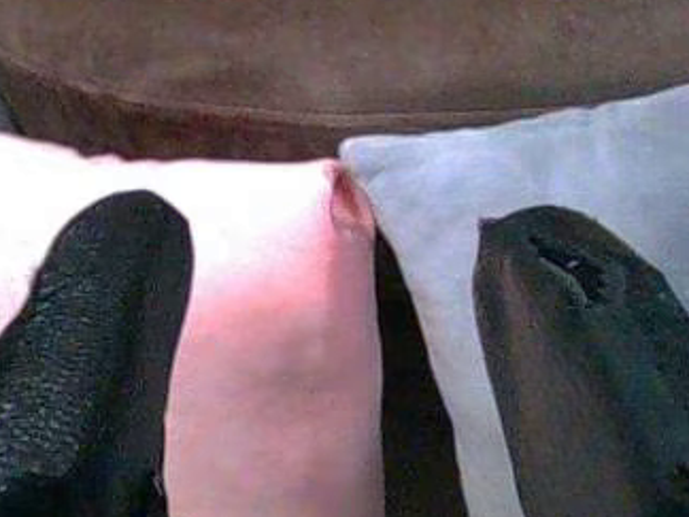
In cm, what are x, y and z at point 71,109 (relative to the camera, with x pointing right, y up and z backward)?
(-16.5, 8.9, -50.4)

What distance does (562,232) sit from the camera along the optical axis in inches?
3.56

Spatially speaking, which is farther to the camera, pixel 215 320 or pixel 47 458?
pixel 215 320

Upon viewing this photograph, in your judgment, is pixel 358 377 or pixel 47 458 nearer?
pixel 47 458

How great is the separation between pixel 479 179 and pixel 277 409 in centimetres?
13.9

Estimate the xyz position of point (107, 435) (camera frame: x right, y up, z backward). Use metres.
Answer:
(-0.017, -0.013, -0.063)

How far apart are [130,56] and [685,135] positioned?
0.907ft

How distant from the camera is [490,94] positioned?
379 mm

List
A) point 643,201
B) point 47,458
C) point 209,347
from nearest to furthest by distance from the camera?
1. point 47,458
2. point 643,201
3. point 209,347

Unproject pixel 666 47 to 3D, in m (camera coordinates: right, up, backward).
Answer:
(0.133, 0.088, -0.364)

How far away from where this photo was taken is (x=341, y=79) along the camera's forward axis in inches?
15.76

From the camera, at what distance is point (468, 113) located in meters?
0.385

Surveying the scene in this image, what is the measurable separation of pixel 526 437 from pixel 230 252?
300 mm

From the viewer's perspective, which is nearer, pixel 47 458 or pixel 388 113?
pixel 47 458

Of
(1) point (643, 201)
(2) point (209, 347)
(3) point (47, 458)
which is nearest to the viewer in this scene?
(3) point (47, 458)

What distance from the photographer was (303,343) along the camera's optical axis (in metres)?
0.385

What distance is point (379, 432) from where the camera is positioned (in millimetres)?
438

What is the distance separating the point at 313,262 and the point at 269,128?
0.086 meters

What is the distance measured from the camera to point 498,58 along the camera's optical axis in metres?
0.377

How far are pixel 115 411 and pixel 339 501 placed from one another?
15.25 inches

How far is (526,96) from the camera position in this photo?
37.5 cm

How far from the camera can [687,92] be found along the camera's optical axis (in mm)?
341

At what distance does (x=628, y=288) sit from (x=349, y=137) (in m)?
0.337
